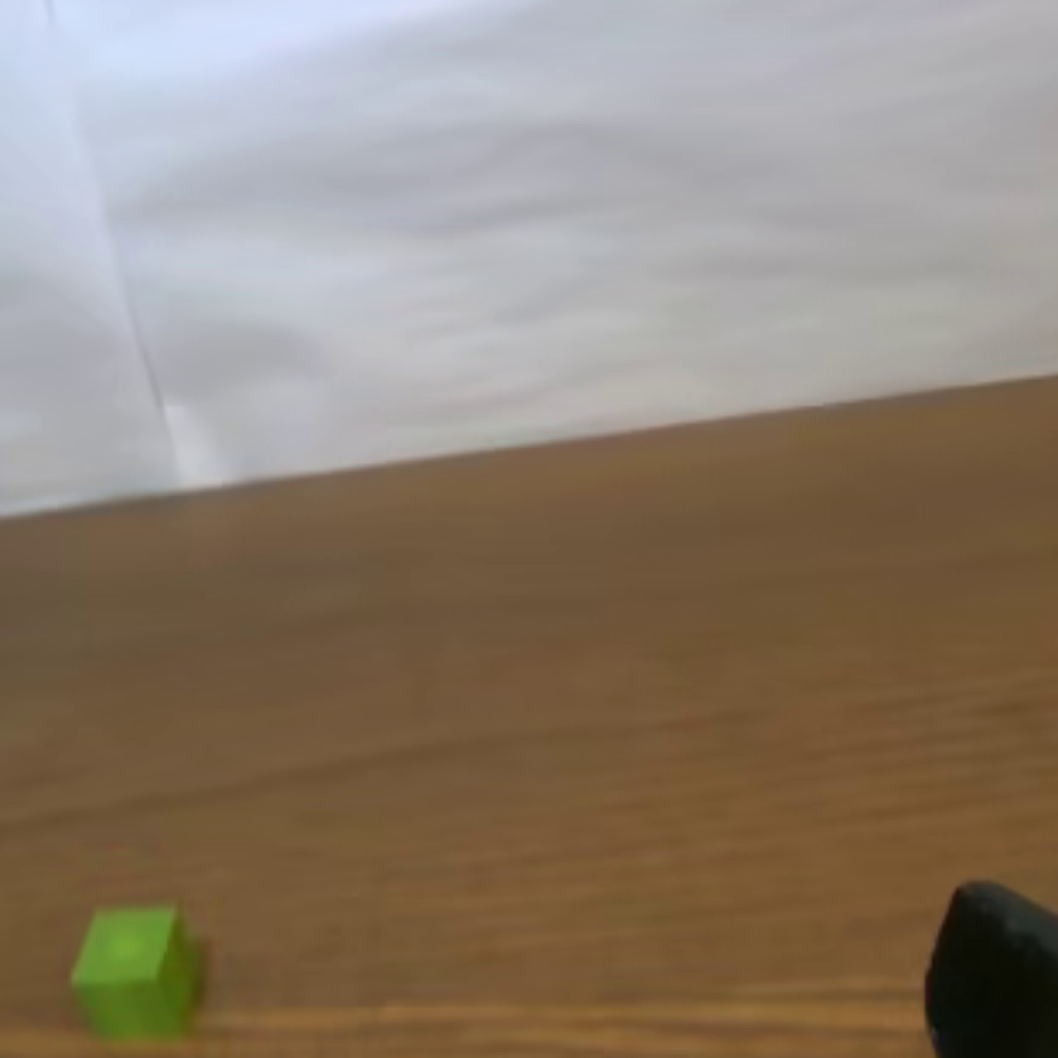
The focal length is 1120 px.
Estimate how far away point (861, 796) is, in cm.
35.6
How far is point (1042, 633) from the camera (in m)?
0.409
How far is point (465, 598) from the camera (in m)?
0.510
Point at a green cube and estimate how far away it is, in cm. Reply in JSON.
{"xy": [138, 974], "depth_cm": 31.5}
